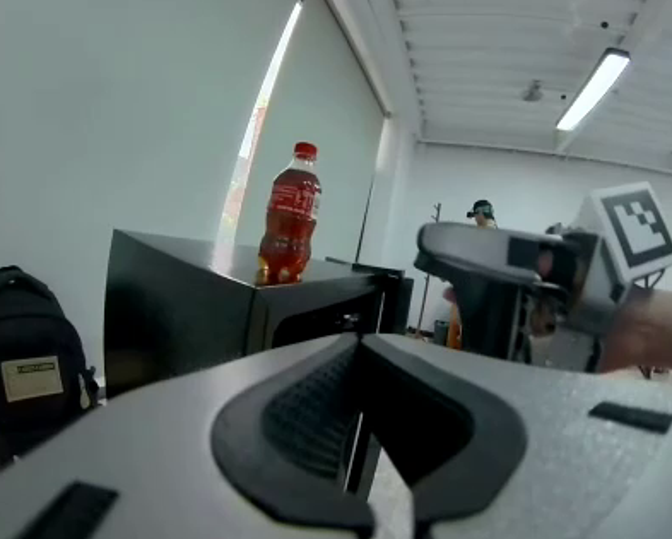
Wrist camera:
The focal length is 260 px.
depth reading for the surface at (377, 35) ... 1.446 m
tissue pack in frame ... No
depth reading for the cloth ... No cloth visible
